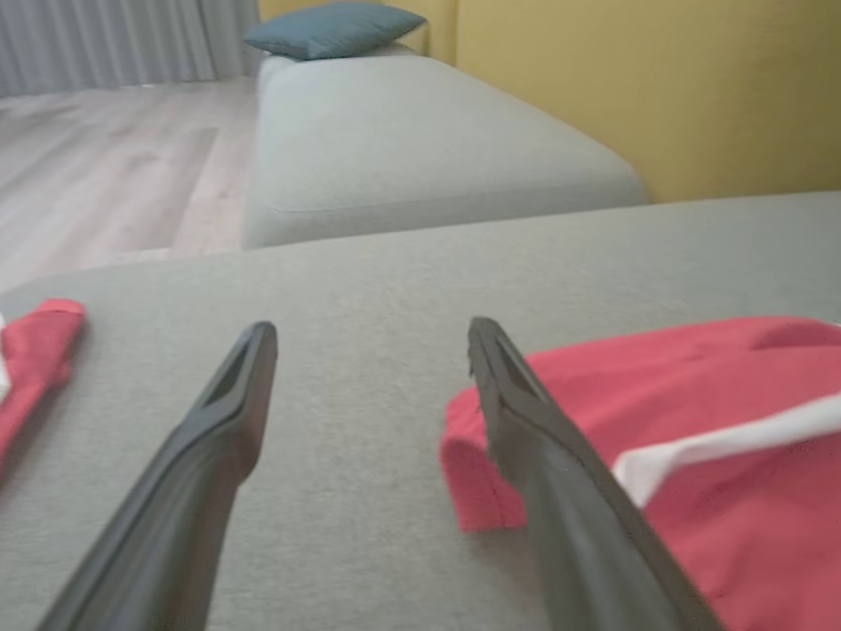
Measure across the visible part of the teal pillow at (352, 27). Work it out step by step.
Real span ≈ 64.0 cm
Opposite edges: (245, 37), (425, 21)
Span in the image = √((425 − 245)² + (37 − 21)²) = 181 px
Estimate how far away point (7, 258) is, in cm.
126.5
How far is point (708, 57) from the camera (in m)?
0.59
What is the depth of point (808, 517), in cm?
15.0
